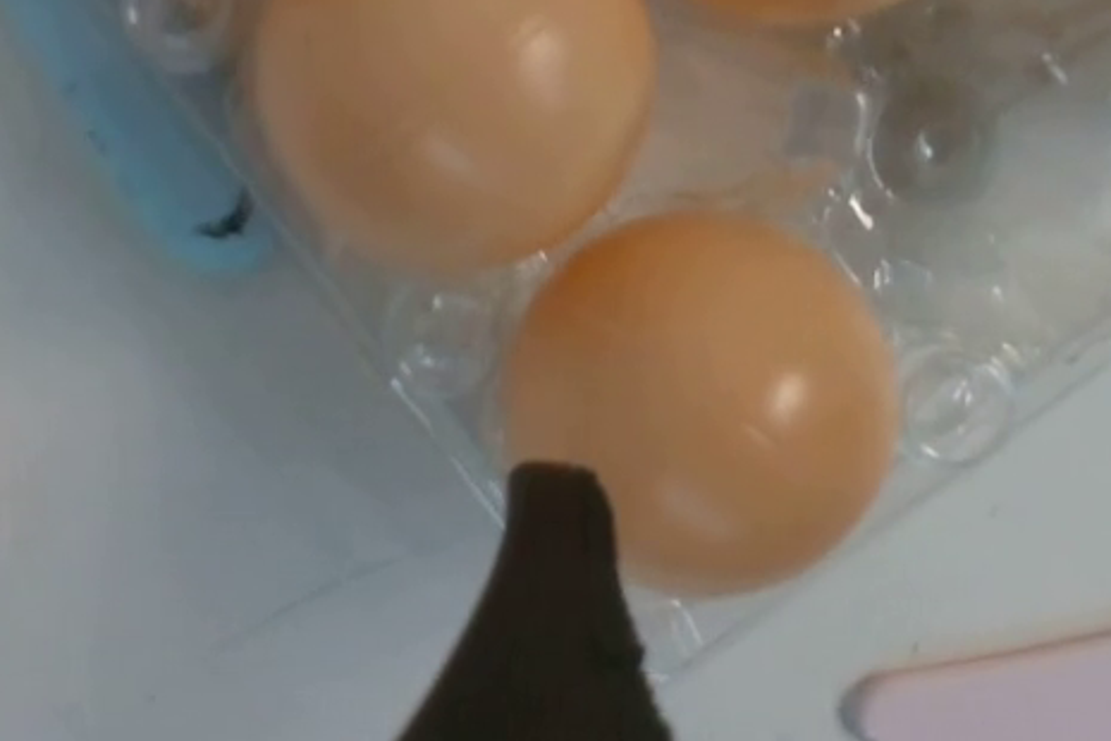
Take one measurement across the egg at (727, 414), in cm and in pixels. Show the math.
Actual size ≈ 4.2 cm
Endpoints: (571, 255), (845, 535)
Size in pixels = √((845 - 571)² + (535 - 255)²) = 392 px
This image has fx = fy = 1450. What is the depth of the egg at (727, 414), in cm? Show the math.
Distance = focal length × actual size / size in pixels = 1450 × 4.2 / 392 = 15.5 cm
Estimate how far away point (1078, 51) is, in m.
0.20
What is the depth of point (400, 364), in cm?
21.4
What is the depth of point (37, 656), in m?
0.22
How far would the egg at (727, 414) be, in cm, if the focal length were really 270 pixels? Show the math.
Distance = focal length × actual size / size in pixels = 270 × 4.2 / 392 = 2.9 cm
